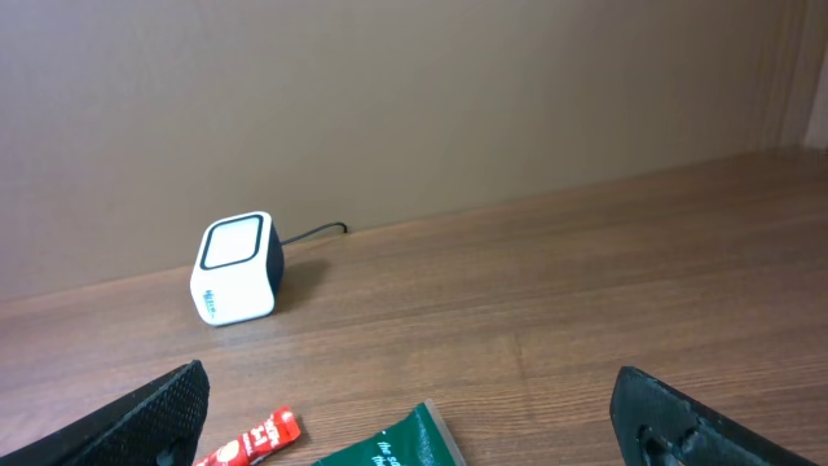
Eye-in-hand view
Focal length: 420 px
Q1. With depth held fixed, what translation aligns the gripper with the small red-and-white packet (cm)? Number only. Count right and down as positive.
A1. (-10.2, 19.5)

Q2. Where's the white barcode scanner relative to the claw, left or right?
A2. left

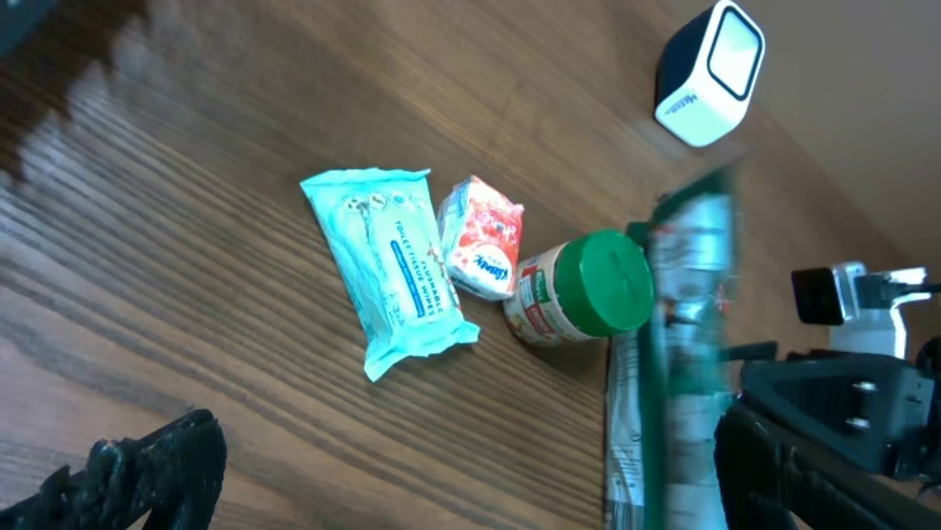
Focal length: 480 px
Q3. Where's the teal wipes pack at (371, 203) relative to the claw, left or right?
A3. left

